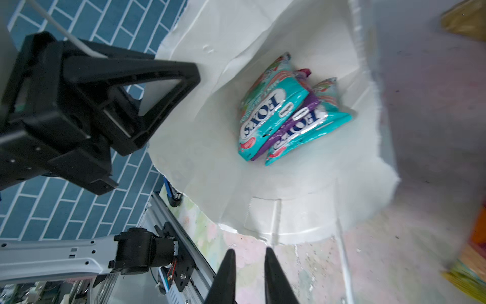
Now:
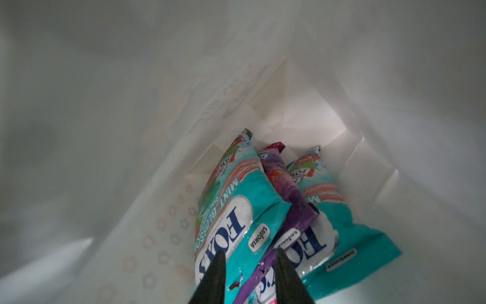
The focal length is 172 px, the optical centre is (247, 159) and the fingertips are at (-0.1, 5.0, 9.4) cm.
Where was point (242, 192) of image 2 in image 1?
[281, 86]
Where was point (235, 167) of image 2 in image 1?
[277, 74]
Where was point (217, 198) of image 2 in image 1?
[262, 92]
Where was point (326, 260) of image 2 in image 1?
[317, 125]
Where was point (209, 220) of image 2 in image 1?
[254, 104]
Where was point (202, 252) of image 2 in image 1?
[248, 121]
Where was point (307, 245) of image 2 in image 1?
[310, 119]
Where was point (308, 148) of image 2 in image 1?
[327, 77]
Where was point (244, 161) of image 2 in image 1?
[284, 71]
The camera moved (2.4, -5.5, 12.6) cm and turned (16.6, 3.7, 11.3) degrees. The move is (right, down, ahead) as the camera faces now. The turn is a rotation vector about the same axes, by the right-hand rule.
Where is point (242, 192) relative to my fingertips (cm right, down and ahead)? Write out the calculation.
In image 1: (281, 86)
Lens distortion: small, but non-square pixels can throw off triangulation
Depth by eye ≈ 15.2 cm
Right of the camera ≈ -0.4 cm
Down from the camera ≈ 2.7 cm
Offset = (right, down, depth) − fingertips = (-0.4, 2.7, 15.2) − (-0.1, 5.0, 9.4) = (-0.3, -2.3, 5.8) cm
Between the fingers? no
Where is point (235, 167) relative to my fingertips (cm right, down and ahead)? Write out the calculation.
In image 1: (277, 74)
Lens distortion: small, but non-square pixels can throw off triangulation
Depth by eye ≈ 17.3 cm
Right of the camera = (x − centre x) × depth ÷ focal length = (235 − 247) × 17.3 ÷ 172 = -1.2 cm
Down from the camera = (y − centre y) × depth ÷ focal length = (167 − 159) × 17.3 ÷ 172 = 0.8 cm
Offset = (right, down, depth) − fingertips = (-1.2, 0.8, 17.3) − (-0.1, 5.0, 9.4) = (-1.1, -4.2, 7.9) cm
Between the fingers? no
